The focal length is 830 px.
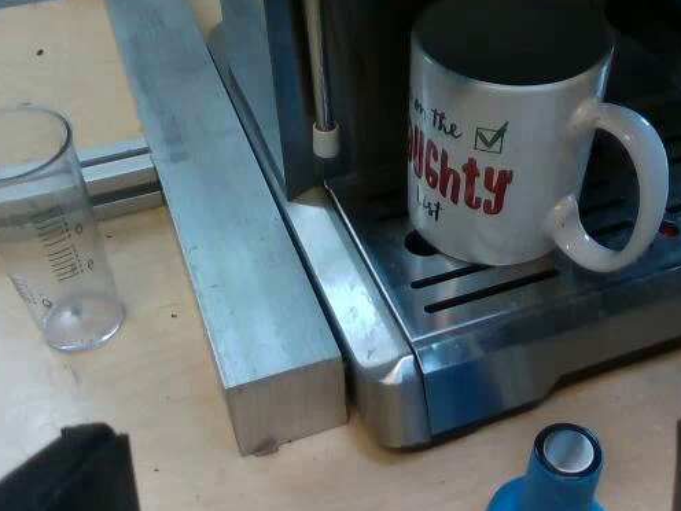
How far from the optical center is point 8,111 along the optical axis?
1.265ft

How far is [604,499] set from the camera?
0.351m

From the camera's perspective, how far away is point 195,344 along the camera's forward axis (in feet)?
1.397

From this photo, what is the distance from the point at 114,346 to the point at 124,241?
7.8cm

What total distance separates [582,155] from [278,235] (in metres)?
0.148

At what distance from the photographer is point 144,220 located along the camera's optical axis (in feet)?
1.624

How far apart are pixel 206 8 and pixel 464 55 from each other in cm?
28.2

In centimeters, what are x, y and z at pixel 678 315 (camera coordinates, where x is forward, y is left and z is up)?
(37.5, -15.5, -2.7)

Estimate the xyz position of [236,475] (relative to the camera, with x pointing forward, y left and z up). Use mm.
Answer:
(370, 46, -98)

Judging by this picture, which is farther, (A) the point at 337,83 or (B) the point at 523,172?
(A) the point at 337,83

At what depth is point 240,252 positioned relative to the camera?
398 mm

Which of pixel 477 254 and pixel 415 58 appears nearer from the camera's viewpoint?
pixel 415 58

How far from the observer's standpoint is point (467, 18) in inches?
13.90

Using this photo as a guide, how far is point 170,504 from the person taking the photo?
0.362m

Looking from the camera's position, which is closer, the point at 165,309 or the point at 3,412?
the point at 3,412

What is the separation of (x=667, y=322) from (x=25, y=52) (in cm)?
49.1

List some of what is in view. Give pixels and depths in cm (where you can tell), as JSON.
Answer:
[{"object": "metal block", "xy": [228, 260], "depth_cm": 39.5}, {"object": "steam wand", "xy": [321, 67], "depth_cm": 37.1}, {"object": "white mug", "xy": [510, 136], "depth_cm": 32.3}, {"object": "clear measuring glass", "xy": [36, 225]}]

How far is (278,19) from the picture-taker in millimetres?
361
